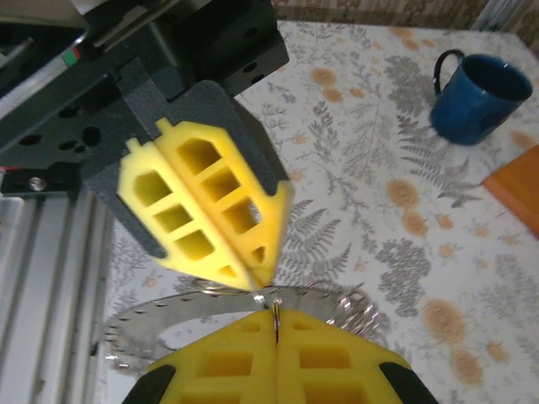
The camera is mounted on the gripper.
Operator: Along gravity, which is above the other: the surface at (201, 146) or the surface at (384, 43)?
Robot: It's the surface at (201, 146).
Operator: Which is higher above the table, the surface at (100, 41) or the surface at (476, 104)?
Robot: The surface at (100, 41) is higher.
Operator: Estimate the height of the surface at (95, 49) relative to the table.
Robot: It's 9.5 in up.
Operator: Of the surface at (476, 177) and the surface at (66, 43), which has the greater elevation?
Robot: The surface at (66, 43) is higher.
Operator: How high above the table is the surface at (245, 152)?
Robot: Its height is 9.0 in.
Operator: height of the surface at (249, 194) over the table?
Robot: It's 8.6 in up.
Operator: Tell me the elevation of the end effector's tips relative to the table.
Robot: The tips are 8.2 in up.
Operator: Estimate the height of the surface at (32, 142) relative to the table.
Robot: Its height is 8.6 in.
